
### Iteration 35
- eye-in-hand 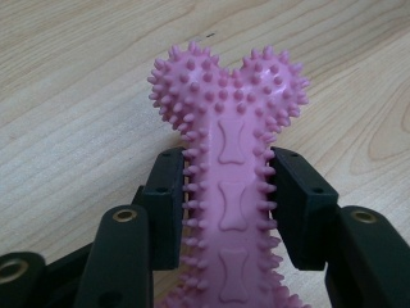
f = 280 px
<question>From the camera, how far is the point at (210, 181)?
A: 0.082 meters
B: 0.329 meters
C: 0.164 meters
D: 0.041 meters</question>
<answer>A</answer>

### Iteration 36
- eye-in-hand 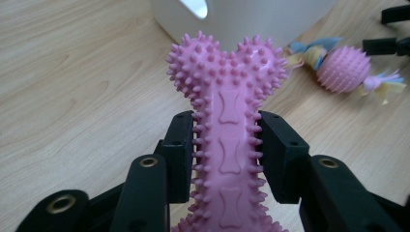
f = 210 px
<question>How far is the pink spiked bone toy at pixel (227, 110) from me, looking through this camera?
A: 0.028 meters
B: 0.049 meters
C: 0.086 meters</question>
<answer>C</answer>
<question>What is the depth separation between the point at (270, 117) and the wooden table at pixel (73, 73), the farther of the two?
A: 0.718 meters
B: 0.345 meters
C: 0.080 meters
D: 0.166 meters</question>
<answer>D</answer>
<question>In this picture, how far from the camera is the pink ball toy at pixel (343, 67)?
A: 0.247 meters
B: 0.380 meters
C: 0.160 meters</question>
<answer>A</answer>

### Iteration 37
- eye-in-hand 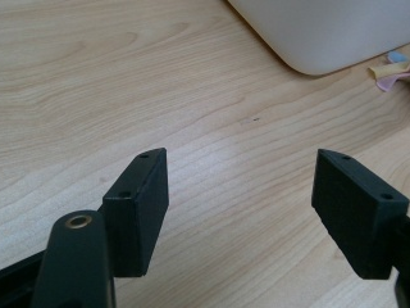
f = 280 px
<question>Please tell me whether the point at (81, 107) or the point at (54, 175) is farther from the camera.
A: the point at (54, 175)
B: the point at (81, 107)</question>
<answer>B</answer>
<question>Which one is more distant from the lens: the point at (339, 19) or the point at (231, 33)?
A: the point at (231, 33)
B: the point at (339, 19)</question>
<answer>A</answer>
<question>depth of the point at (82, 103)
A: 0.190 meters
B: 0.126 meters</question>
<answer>A</answer>
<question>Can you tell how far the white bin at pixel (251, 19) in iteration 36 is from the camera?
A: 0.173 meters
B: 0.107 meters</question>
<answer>A</answer>
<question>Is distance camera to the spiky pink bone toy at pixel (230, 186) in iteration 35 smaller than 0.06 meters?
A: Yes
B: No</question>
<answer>B</answer>
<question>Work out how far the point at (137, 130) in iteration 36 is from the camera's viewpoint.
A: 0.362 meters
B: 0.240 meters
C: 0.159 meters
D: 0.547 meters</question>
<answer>B</answer>
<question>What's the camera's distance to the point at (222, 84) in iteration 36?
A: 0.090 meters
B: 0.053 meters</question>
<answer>A</answer>
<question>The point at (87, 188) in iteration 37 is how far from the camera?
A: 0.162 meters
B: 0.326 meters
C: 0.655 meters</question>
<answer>A</answer>
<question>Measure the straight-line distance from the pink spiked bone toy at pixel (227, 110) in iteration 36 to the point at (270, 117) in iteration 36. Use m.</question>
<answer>0.021 meters</answer>
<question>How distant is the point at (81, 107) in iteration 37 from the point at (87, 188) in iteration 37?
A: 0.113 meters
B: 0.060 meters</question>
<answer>B</answer>
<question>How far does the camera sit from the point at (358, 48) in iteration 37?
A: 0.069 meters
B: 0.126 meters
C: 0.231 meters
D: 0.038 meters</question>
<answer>C</answer>
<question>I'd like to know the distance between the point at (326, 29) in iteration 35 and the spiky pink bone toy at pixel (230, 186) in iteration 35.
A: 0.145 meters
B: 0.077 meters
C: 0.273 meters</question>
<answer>A</answer>
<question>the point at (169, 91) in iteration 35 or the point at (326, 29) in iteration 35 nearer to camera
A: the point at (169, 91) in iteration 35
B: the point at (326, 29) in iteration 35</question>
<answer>A</answer>
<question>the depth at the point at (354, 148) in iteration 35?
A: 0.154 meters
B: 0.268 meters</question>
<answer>A</answer>
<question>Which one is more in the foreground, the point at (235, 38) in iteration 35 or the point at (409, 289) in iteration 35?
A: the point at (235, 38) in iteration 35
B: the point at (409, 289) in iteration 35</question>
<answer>B</answer>
